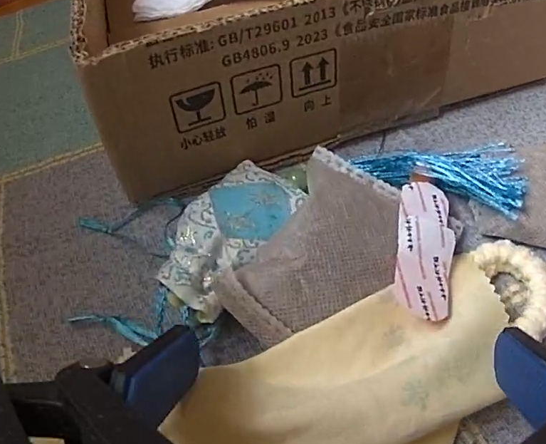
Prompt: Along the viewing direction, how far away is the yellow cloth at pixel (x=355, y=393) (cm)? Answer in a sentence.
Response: The camera is separated from the yellow cloth at pixel (x=355, y=393) by 14.8 centimetres.

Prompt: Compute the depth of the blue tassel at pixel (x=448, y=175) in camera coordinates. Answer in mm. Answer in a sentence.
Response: The estimated depth of the blue tassel at pixel (x=448, y=175) from the camera is 201 millimetres.

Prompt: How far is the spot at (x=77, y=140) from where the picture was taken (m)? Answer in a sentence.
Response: The camera sees the spot at (x=77, y=140) at a depth of 0.260 metres.

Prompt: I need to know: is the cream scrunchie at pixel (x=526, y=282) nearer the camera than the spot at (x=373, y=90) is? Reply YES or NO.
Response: YES

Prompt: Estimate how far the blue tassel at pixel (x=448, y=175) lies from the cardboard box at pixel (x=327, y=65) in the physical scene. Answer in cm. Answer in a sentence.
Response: The actual distance between the cardboard box at pixel (x=327, y=65) and the blue tassel at pixel (x=448, y=175) is close to 6.5 centimetres.

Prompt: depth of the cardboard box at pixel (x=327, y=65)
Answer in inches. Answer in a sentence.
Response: Along the camera's viewing axis, the cardboard box at pixel (x=327, y=65) is 8.0 inches out.

